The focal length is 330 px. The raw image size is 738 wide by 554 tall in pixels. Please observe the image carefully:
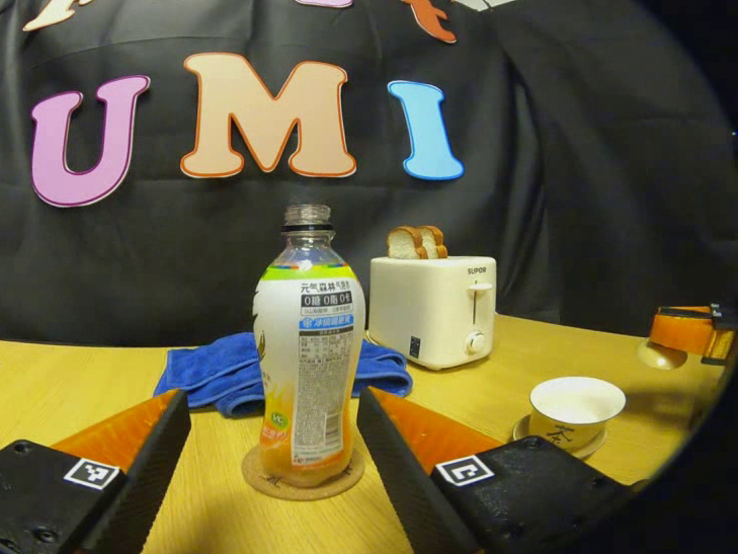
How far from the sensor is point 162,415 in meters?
0.101

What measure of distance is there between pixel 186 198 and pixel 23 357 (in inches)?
18.67

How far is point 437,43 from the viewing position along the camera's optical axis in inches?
31.25

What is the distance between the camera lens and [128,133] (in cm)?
45.9

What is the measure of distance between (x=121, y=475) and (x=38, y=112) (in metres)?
0.873

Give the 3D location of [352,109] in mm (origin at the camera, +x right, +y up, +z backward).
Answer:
(-14, 446, -681)

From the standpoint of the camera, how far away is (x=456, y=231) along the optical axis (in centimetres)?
80.5

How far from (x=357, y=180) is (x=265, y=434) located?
0.640 metres

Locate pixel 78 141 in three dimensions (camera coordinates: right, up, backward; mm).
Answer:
(-590, 331, -419)

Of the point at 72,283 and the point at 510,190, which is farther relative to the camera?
the point at 510,190

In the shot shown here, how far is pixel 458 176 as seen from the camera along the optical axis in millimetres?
812

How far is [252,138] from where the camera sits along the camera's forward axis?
0.571 m

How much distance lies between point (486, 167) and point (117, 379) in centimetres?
98.4

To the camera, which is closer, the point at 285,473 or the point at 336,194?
the point at 285,473

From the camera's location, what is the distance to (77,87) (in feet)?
1.247

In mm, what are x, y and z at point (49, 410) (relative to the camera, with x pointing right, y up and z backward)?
(-327, -184, -194)

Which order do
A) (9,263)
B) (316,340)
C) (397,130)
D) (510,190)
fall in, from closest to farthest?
(316,340) < (9,263) < (397,130) < (510,190)

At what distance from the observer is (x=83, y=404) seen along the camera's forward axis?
23.5 centimetres

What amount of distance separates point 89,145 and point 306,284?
26.32 inches

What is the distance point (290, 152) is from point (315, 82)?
0.218 m

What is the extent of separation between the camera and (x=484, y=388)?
1.308 feet

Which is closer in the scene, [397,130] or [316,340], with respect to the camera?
[316,340]

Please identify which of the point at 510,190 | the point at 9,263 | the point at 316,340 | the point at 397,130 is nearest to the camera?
the point at 316,340
